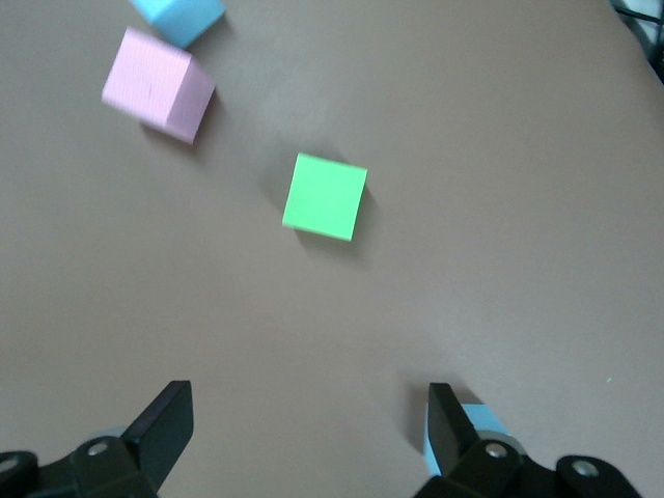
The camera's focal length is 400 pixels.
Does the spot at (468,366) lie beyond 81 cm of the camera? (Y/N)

N.

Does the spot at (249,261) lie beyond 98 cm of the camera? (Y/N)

N.

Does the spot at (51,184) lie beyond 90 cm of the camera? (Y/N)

N.

